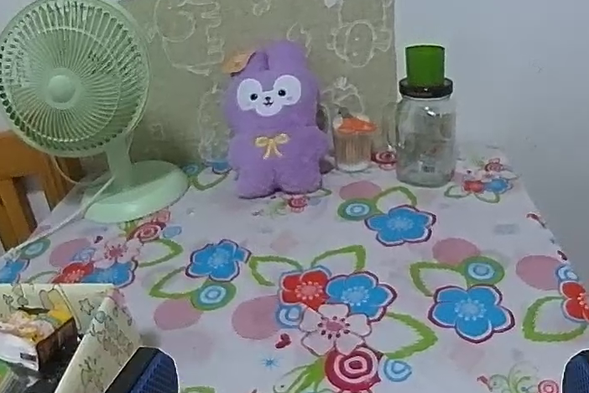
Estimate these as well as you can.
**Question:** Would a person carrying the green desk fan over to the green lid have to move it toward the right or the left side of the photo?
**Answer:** Right

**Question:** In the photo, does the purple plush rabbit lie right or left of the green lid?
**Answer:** Left

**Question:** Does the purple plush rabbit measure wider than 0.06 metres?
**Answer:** Yes

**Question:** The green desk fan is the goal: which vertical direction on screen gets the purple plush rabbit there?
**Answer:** Up

